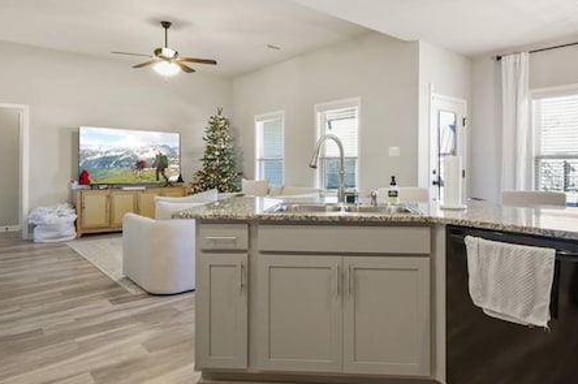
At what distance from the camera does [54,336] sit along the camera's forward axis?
2.86 m

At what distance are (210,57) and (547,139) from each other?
5337mm

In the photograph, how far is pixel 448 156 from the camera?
7.14 feet

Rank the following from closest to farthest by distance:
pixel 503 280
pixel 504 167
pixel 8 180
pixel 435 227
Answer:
pixel 503 280, pixel 435 227, pixel 504 167, pixel 8 180

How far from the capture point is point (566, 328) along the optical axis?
4.84 feet

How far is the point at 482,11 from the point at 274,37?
2.86 metres

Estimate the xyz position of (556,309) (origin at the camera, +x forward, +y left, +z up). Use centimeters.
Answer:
(150, -102, -45)

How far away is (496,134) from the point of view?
5.43m

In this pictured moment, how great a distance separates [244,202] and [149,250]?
1.50m

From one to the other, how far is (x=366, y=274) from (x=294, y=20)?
3991 millimetres

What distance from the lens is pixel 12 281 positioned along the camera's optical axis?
4.17 metres

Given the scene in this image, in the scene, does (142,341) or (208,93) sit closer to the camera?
(142,341)

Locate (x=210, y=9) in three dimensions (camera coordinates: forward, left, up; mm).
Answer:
(4728, 917, 2149)

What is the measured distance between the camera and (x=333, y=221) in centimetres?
197

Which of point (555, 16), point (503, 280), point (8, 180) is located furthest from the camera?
point (8, 180)

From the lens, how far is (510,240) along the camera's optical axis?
63.1 inches

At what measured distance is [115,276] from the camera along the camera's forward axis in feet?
14.1

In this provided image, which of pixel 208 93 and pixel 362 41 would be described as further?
pixel 208 93

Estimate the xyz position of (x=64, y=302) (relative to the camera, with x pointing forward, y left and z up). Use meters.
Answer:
(3.54, 1.85, -0.91)

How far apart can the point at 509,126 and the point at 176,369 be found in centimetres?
486

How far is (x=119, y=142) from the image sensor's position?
23.7 feet

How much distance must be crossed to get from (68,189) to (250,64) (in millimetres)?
3780

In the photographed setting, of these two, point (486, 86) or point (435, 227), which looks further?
point (486, 86)
